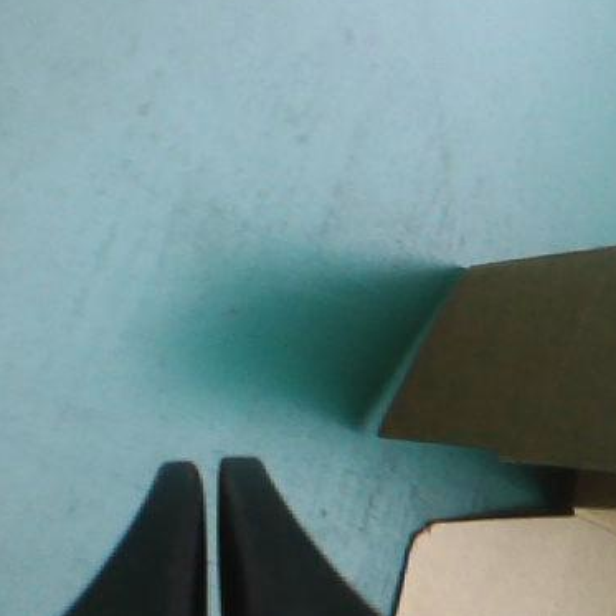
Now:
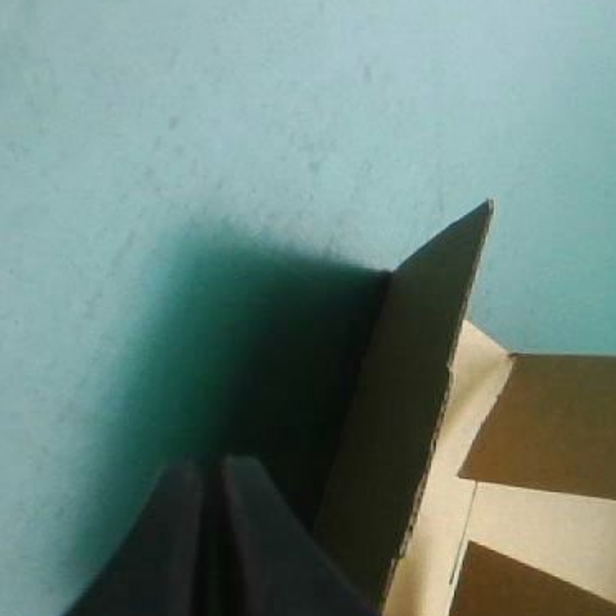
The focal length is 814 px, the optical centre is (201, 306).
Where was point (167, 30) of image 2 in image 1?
[126, 18]
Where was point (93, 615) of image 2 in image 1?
on the gripper
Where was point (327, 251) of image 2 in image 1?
[327, 224]
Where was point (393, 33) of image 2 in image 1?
out of view
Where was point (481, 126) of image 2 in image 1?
[482, 75]
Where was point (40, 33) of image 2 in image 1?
out of view
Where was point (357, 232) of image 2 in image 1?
[357, 198]
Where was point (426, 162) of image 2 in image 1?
[425, 119]
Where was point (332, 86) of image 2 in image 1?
[311, 54]
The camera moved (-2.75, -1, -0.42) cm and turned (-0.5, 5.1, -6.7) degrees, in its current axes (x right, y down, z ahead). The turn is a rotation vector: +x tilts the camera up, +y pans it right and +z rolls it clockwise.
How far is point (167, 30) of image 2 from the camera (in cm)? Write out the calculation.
Match in image 1: (126, 18)
Lens distortion: small
Corrected for the turn = (126, 18) rotated by (0.5, -5.1, 6.7) degrees = (87, -4)
Parallax in x = 87 - 167 = -80 px
Pixels from centre = 87 - 201 = -114 px
Depth = (focal length * move right - pixels from centre * move ahead) / parallax = (814 * (-2.75) - (-114) * (-0.42)) / (-80) = (-2238.5 - 47.88) / (-80) = -2286.38 / (-80) = 28.6 cm
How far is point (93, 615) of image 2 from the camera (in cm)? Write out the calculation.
Match in image 1: it moves with the camera, so can't triangulate
Estimated depth ~ 7.8 cm
